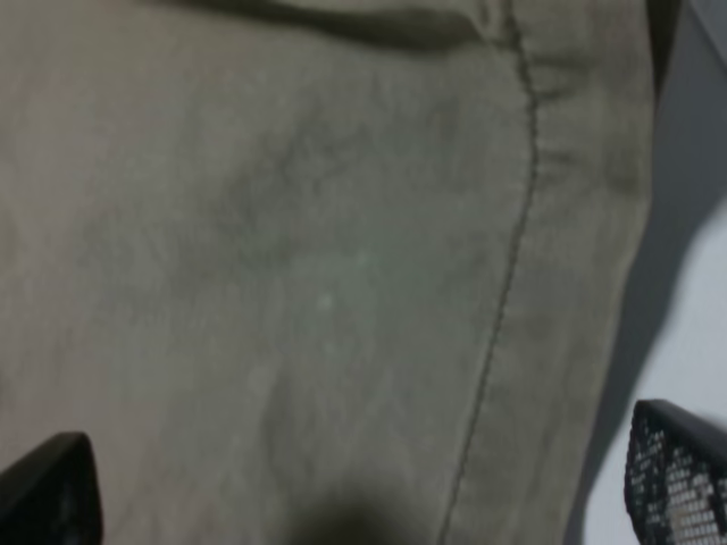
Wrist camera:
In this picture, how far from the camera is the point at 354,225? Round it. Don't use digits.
Fifteen centimetres.

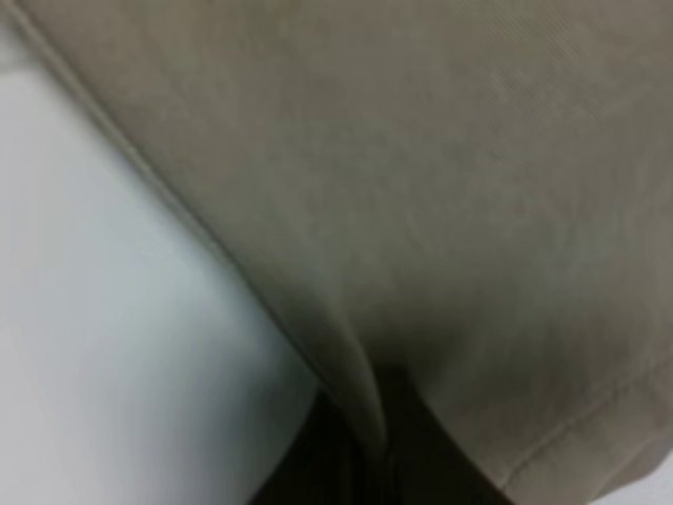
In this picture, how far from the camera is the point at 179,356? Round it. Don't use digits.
Eleven centimetres.

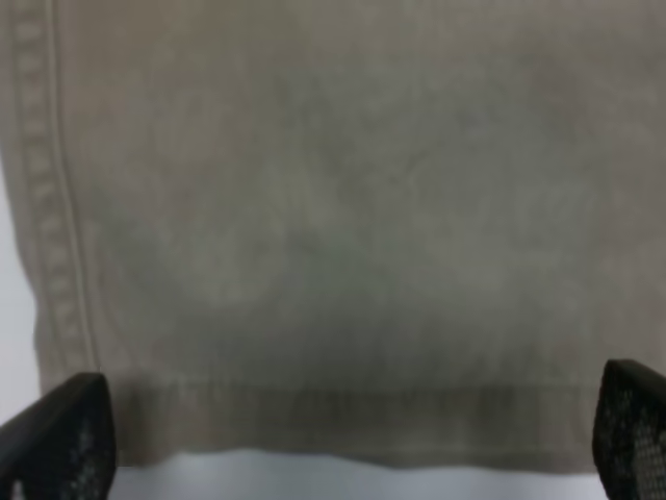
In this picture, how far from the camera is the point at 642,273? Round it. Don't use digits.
Sixteen centimetres.

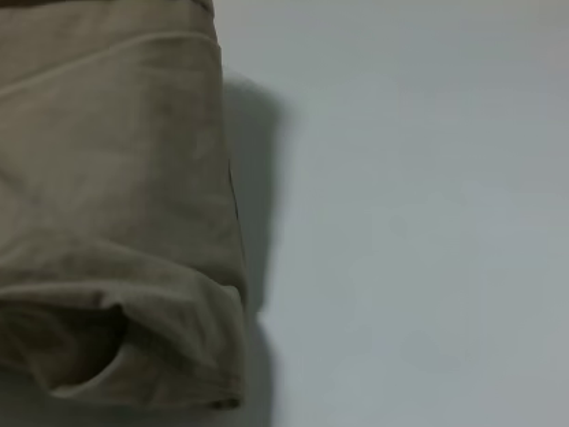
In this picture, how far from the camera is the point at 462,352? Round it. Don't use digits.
Forty-two centimetres.

